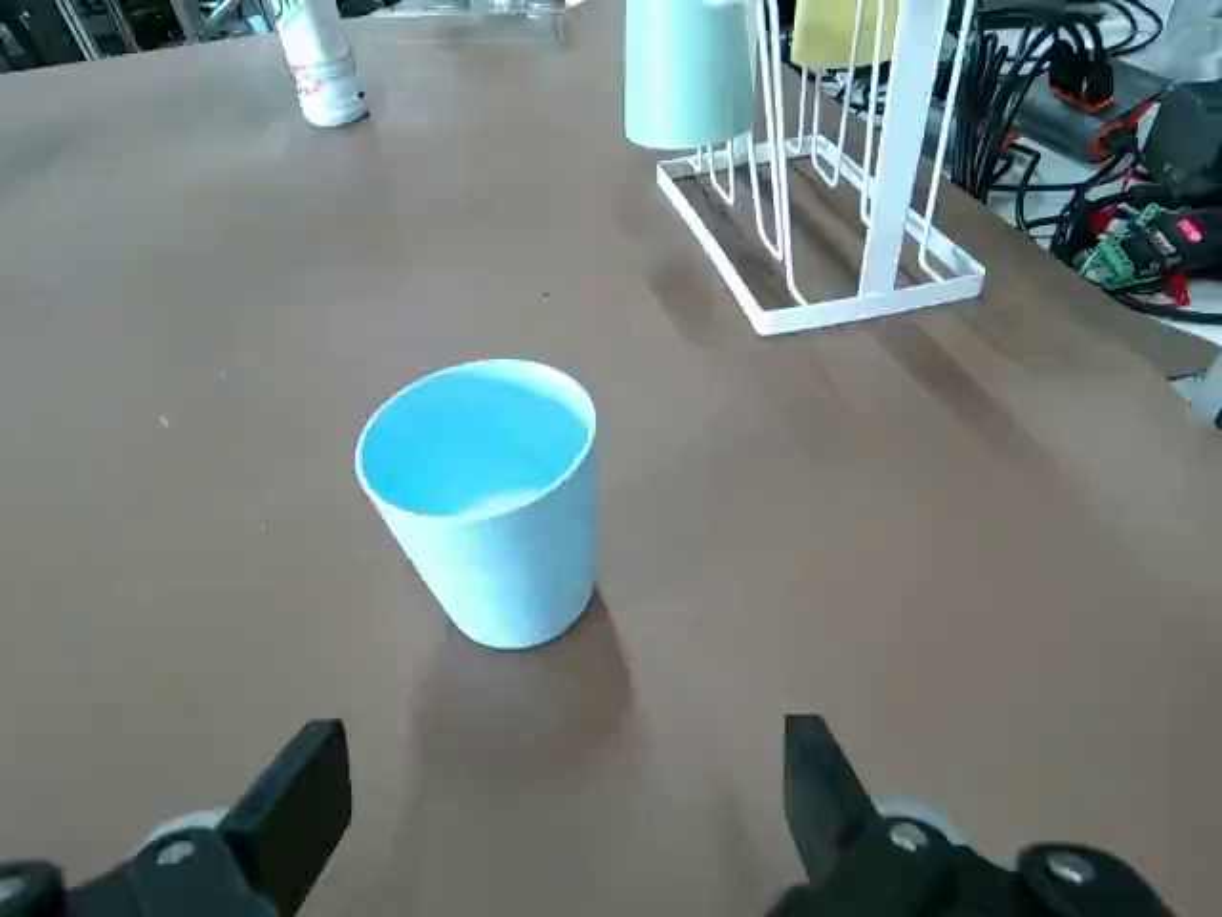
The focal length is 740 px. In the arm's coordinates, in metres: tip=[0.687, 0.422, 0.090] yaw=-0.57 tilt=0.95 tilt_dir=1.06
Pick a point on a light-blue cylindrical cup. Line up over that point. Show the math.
Light-blue cylindrical cup: at (478, 457)
Where the gripper would land: (611, 868)
Offset right in the image ≈ -0.048 m
Offset up in the image ≈ 0.137 m
Image right, in the arm's axes = (cos(yaw), sin(yaw)) = (cos(-0.57), sin(-0.57)) = (0.842, -0.540)
Image up, in the arm's axes = (-sin(yaw), cos(yaw)) = (0.540, 0.842)
Move = offset right × image right + offset up × image up = -0.048 × (0.842, -0.540) + 0.137 × (0.540, 0.842) = (0.034, 0.141) m
Goal = tip + move = (0.687, 0.422) + (0.034, 0.141) = (0.721, 0.563) m
Length of the move = √(0.034² + 0.141²) = 0.145 m
Lined up to begin with (within 0.02 m)? 0.145 ≥ 0.02, so no
